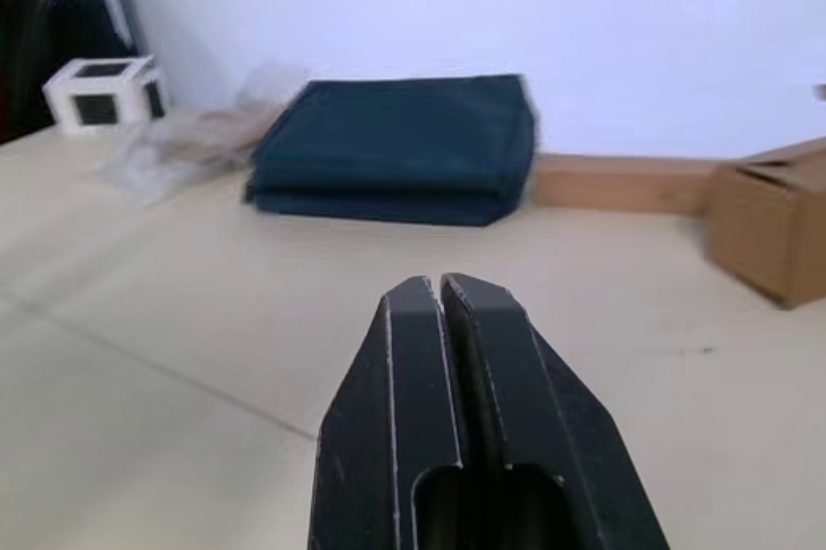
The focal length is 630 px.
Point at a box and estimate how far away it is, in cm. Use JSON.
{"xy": [798, 214], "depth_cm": 33.5}
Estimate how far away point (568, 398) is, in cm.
6.7
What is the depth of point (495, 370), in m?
0.068
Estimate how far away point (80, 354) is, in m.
0.395
